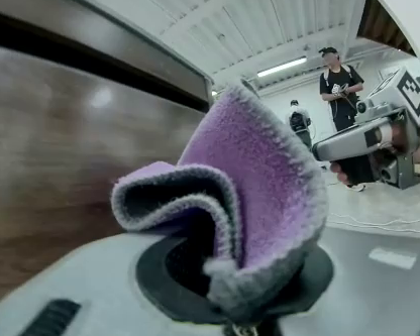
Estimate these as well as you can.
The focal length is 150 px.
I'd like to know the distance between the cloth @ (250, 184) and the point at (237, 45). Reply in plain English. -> Estimated: 347.2 centimeters.
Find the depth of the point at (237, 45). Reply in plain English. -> 243.3 centimeters, roughly.
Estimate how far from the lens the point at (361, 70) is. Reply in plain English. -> Looks like 240.7 centimeters.
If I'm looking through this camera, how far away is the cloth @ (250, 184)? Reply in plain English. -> Close to 7.7 centimeters.
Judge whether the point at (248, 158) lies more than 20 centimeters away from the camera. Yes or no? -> no
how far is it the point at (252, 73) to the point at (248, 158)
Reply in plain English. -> roughly 442.7 centimeters
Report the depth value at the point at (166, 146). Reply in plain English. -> Around 16.2 centimeters.
